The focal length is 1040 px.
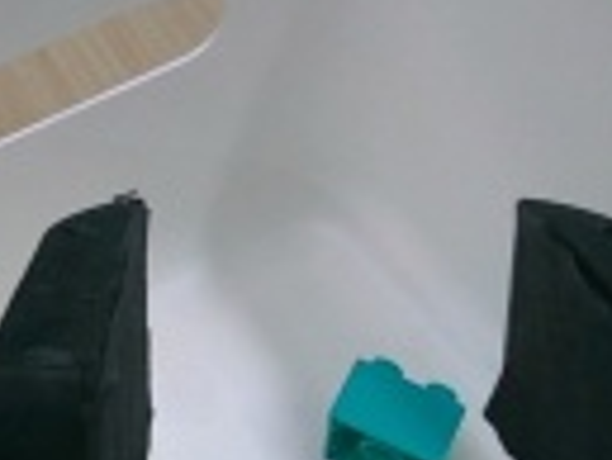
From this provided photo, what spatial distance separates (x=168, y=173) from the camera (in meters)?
0.296

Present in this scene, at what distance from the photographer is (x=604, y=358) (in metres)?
0.081

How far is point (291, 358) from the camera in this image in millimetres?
313

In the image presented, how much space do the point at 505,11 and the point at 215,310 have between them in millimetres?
133

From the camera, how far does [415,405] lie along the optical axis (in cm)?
27.0

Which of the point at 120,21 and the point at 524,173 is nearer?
the point at 524,173

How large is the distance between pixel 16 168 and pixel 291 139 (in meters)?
0.089

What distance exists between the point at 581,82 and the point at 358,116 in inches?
3.19

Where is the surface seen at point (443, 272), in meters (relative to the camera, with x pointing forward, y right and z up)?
(0.313, 0.041, -0.013)

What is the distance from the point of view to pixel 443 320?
316 millimetres

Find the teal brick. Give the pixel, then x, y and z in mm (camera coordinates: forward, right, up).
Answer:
[396,429], at (266, 23, -51)

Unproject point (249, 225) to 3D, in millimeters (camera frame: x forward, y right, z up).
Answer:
(329, -19, 2)

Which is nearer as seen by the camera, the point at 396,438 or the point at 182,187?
the point at 396,438

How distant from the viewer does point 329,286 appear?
1.068ft

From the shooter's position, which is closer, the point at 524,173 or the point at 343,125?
the point at 524,173

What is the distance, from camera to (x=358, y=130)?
303 mm

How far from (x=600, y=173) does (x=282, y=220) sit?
118 mm

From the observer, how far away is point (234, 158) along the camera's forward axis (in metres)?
0.311
